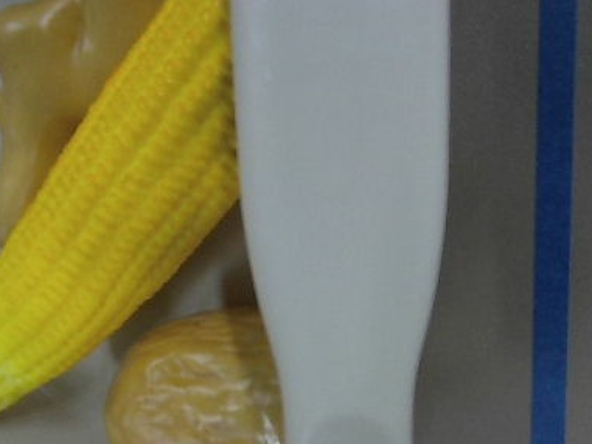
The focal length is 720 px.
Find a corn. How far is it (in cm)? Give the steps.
Pixel: (143, 182)
Opposite edges: (62, 154), (199, 241)
Size in pixels = sqrt((199 - 62)^2 + (241 - 154)^2) = 162 px
True size: about 4.6 cm
Depth = focal length * true size / size in pixels = 720 * 4.6 / 162 = 20.4 cm
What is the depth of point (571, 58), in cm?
20.4
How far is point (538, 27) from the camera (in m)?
0.205
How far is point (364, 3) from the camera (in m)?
0.109
